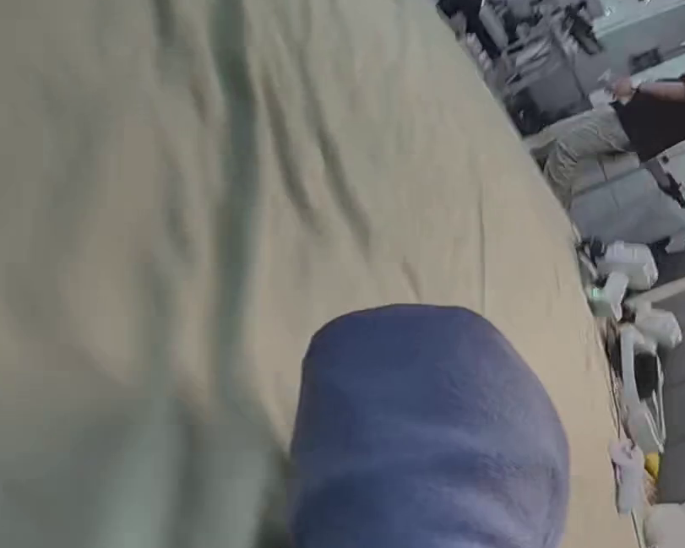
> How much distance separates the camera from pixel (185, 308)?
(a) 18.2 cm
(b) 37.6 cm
a
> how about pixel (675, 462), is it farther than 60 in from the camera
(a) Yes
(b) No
b
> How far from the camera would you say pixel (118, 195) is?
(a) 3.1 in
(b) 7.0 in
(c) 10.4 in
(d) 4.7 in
b
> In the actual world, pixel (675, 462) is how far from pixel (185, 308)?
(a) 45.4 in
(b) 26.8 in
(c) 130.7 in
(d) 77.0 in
a
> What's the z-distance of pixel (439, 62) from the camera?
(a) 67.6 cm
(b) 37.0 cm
a
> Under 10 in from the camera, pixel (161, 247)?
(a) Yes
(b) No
a
